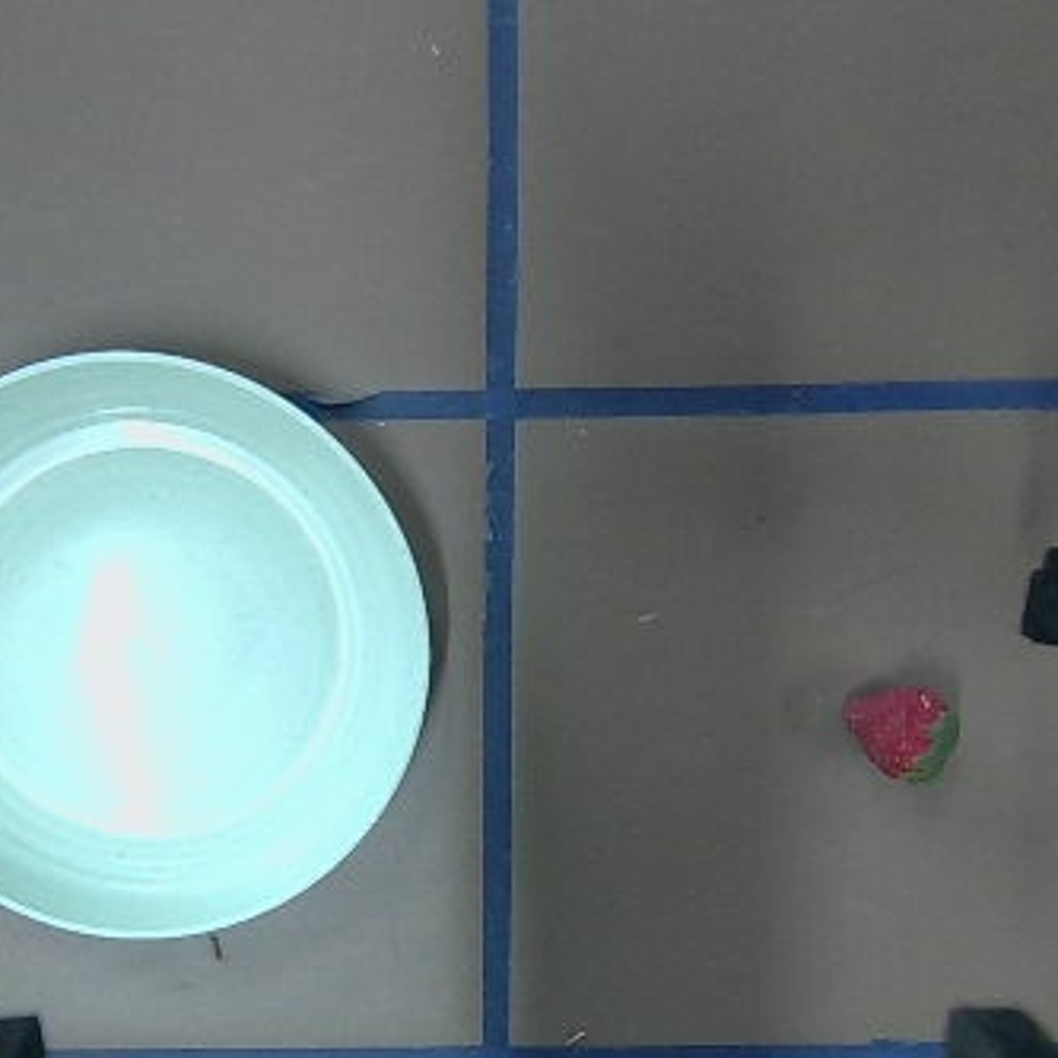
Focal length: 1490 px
- If you put the plate near column 138, row 624 next to the strawberry near column 907, row 725 on a table, which would be longer?
= plate
- With the strawberry near column 907, row 725 as the reference, is the plate near column 138, row 624 to its left or right in the image?
= left
